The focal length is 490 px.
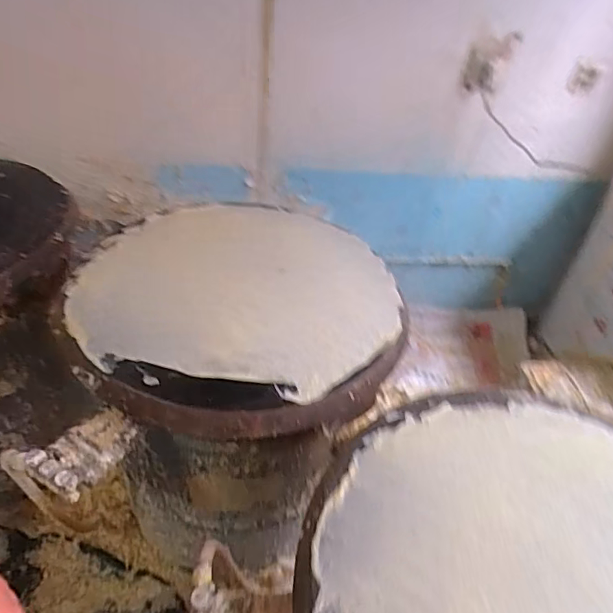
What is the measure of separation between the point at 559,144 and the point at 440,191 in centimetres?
43.8

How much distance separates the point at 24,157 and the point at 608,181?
184.6 cm

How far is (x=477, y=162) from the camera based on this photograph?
1.613m

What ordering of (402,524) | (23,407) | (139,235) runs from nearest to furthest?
(402,524) → (139,235) → (23,407)

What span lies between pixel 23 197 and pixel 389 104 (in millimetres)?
1025

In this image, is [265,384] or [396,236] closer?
[265,384]

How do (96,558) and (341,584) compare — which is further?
(96,558)

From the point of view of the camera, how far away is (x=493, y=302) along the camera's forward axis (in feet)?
6.737

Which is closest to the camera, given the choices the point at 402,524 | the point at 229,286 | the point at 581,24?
the point at 402,524

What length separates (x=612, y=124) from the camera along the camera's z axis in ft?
5.317

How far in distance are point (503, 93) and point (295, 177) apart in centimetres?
69.0

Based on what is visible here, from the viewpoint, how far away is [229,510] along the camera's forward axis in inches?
39.04

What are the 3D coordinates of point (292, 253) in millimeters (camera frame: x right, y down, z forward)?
(-29, -111, 1037)

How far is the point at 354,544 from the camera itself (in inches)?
23.46

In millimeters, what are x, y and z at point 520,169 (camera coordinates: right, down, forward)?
(707, -454, 1635)

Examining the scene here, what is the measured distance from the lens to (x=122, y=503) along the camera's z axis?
1.329m

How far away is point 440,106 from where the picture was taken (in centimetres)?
148.1

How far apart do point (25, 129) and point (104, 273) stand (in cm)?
73.6

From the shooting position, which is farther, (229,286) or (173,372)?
(229,286)

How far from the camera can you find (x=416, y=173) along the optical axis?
1.614 m

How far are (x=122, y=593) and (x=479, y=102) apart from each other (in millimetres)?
1688

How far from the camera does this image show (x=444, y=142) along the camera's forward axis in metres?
1.560

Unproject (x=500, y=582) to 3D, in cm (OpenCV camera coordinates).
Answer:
(22.5, 32.1, 57.3)
